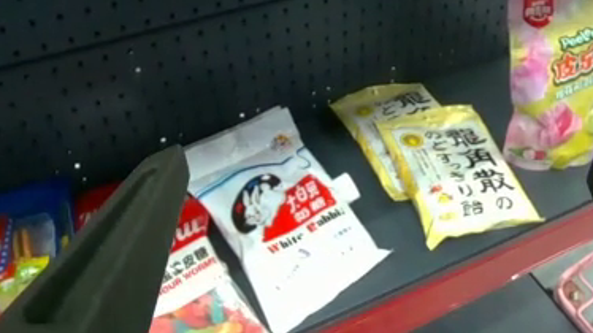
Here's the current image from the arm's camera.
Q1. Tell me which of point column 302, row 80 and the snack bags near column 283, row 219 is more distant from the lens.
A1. point column 302, row 80

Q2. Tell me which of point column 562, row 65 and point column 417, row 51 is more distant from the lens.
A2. point column 417, row 51

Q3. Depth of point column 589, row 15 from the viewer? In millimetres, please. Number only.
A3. 510

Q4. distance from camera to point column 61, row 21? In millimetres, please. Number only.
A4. 519

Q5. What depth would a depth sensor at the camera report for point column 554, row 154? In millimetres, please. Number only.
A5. 574

